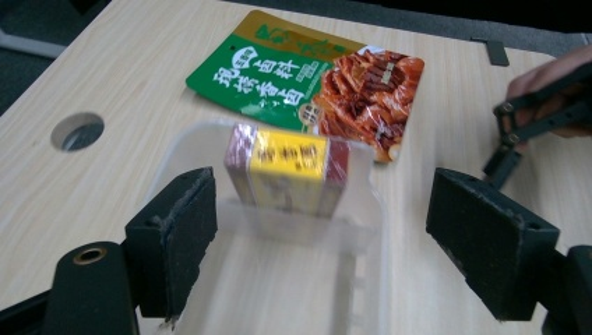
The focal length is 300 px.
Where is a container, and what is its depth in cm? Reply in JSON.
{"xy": [291, 281], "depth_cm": 23.2}
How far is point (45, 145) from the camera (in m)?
0.29
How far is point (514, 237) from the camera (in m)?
0.07
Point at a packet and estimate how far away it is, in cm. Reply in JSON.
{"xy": [313, 83], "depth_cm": 32.5}
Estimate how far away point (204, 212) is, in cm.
8.4
